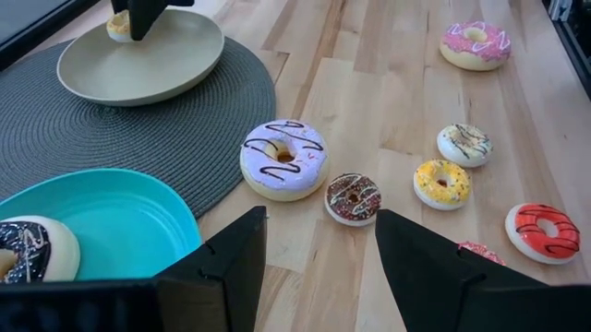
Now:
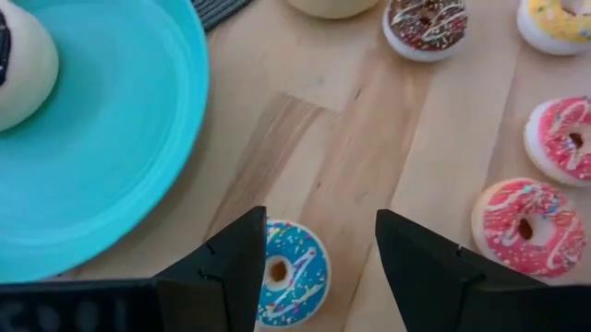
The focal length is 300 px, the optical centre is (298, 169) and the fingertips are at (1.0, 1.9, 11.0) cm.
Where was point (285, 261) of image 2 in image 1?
out of view
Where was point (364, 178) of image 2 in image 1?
[328, 325]
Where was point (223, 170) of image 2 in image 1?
out of view
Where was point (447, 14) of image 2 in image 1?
[366, 194]
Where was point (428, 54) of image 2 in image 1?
[360, 222]
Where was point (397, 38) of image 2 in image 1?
[336, 213]
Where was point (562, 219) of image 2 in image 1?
out of view
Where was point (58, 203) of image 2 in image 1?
out of view
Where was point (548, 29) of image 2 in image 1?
[432, 197]
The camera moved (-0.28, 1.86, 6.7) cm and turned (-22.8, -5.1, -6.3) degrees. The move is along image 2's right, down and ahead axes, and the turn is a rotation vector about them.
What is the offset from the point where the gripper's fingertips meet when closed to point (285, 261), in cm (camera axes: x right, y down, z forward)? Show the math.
Match in image 1: out of view, so can't triangulate
Depth by eye ≈ 14.0 cm
Right of the camera = (x - centre x) × depth / focal length = (285 - 298) × 14.0 / 300 = -0.6 cm
Down from the camera = (y - centre y) × depth / focal length = (261 - 169) × 14.0 / 300 = 4.3 cm
Offset = (right, down, depth) - fingertips = (-0.6, 4.3, 14.0) - (1.0, 1.9, 11.0) = (-1.6, 2.4, 3.0) cm
Between the fingers? no
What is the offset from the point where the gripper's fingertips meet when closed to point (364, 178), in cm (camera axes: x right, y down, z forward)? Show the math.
Match in image 1: (328, 325)
Lens distortion: small
With the camera's turn undone = (328, 325) rotated by (22.8, 5.1, 6.3) degrees = (341, 198)
Disparity in x = 341 - 364 = -23 px
Pixels from centre = 341 - 298 = 43 px
Depth = (focal length × move right - pixels from centre × move ahead) / disparity = (300 × (-0.28) - 43 × 6.7) / (-23) = (-84 - 288.1) / (-23) = -372.1 / (-23) = 16.2 cm
Right of the camera = (x - centre x) × depth / focal length = (364 - 298) × 16.2 / 300 = 3.6 cm
Down from the camera = (y - centre y) × depth / focal length = (178 - 169) × 16.2 / 300 = 0.5 cm
Offset = (right, down, depth) - fingertips = (3.6, 0.5, 16.2) - (1.0, 1.9, 11.0) = (2.6, -1.4, 5.2) cm
Between the fingers? no
